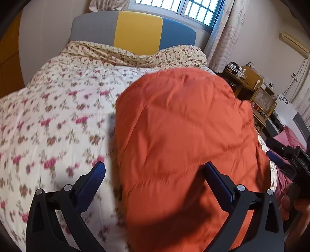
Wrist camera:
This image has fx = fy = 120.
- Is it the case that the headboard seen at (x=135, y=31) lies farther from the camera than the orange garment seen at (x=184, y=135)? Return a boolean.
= True
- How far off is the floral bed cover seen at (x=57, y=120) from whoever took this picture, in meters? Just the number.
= 0.212
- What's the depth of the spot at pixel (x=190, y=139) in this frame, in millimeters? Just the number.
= 132
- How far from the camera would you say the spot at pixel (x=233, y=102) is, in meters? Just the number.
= 0.166
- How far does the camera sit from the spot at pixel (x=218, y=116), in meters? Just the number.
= 0.143
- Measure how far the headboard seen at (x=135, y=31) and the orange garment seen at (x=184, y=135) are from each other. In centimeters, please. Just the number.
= 99.8
